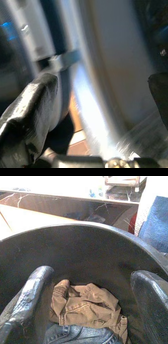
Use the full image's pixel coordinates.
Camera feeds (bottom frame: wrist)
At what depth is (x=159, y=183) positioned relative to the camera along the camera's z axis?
0.253 metres

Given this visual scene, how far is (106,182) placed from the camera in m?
0.450

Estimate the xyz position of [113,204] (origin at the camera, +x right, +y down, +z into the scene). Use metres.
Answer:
(0.089, -0.168, 0.432)

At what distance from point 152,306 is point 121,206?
39.6 cm

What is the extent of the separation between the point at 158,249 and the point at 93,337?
22.9 centimetres

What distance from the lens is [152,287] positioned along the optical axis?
0.076 metres

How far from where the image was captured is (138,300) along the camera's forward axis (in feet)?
0.316

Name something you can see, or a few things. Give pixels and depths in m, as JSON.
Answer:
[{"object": "tan garment", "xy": [86, 305], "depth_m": 0.269}]

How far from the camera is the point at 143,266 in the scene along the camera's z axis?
158 mm

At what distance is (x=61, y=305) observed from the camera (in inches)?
11.10

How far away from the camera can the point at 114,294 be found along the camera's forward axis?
0.269m

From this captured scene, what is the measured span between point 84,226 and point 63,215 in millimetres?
419

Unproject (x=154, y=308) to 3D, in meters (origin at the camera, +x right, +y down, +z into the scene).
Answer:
(0.036, 0.024, 0.073)

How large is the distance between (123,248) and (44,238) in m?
0.138

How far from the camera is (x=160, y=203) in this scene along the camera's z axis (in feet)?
0.880

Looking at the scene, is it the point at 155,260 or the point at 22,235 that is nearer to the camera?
the point at 155,260

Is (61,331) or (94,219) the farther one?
(94,219)

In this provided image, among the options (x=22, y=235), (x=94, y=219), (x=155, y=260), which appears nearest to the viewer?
(x=155, y=260)
